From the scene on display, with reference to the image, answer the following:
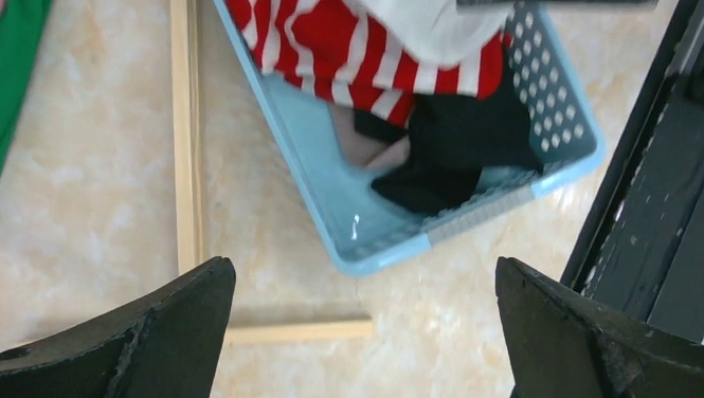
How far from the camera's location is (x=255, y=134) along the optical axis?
38.7 cm

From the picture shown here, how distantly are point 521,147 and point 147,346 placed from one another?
0.31 metres

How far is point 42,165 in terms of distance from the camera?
374mm

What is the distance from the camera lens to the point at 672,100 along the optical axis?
16.05 inches

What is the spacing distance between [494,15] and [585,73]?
0.541 ft

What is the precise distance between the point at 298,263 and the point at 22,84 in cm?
25.9

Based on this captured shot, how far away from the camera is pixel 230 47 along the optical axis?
0.39 m

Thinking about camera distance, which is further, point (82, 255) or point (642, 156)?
point (642, 156)

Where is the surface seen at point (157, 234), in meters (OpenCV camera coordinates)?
(-0.159, 0.029, 0.375)

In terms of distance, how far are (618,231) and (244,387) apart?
1.142 feet

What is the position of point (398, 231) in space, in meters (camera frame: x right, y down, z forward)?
(0.038, 0.026, 0.368)

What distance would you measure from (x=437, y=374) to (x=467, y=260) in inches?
3.88

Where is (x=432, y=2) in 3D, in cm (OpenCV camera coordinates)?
(5.2, -12.7, 29.7)

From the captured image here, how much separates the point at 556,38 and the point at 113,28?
1.151ft

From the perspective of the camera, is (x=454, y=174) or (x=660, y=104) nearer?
(x=454, y=174)

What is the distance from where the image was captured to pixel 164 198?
0.38 m

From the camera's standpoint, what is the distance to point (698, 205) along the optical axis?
0.40 m

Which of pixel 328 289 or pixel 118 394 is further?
pixel 328 289

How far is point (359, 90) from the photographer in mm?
362

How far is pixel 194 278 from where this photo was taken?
0.12m

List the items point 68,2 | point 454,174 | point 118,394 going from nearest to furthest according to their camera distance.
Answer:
1. point 118,394
2. point 454,174
3. point 68,2

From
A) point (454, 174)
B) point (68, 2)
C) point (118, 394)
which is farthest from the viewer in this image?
point (68, 2)

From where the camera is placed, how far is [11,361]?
69 mm
